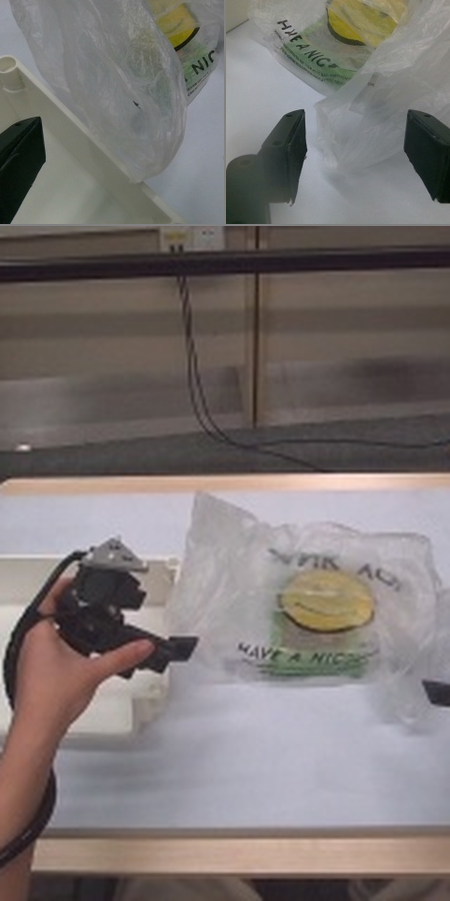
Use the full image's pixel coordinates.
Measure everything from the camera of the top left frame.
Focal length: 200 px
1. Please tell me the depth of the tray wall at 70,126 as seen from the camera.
6.0 inches
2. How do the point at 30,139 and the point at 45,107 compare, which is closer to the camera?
the point at 30,139
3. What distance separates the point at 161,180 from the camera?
8.2 inches
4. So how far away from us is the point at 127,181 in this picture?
5.2 inches
